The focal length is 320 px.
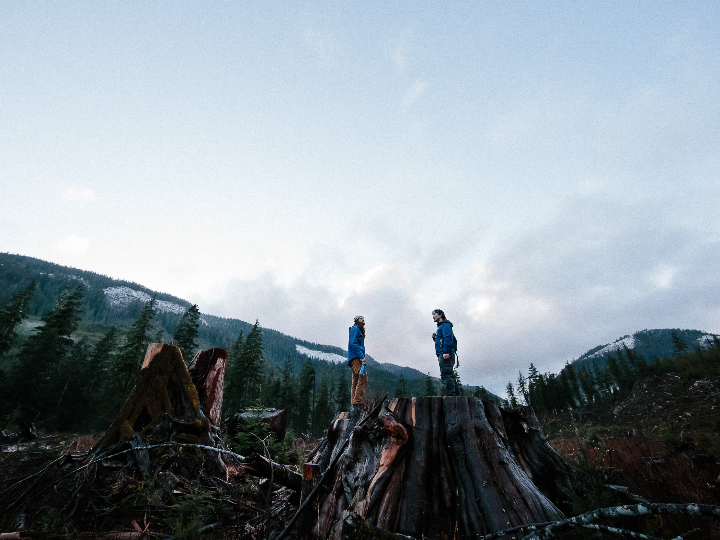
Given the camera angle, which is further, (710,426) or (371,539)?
(710,426)

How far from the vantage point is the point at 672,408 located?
132 feet

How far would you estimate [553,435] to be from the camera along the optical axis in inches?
972

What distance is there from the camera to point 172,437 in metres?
5.95

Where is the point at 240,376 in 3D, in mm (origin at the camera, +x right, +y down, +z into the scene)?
(-15755, 14159, 41304)

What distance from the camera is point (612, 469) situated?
14.4 feet

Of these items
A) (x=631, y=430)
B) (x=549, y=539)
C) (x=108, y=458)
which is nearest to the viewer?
(x=549, y=539)

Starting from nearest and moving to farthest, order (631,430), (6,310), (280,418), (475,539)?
(475,539), (280,418), (631,430), (6,310)

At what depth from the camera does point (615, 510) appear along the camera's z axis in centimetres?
199

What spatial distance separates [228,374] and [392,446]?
1773 inches

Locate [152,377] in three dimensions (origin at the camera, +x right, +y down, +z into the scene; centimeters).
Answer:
(-452, 238, 676)

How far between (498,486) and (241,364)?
4269 centimetres

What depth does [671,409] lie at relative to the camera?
131 feet

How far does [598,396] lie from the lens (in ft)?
266

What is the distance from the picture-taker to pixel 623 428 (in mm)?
24104

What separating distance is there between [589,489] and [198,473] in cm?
599

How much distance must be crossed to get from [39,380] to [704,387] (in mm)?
77862

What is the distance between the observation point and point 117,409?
32931mm

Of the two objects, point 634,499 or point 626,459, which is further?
point 626,459

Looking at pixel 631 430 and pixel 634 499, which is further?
pixel 631 430

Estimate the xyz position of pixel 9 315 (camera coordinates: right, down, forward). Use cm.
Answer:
(-3694, 495, 3202)

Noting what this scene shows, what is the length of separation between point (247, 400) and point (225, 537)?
149 ft

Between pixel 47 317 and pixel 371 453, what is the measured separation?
43.5m
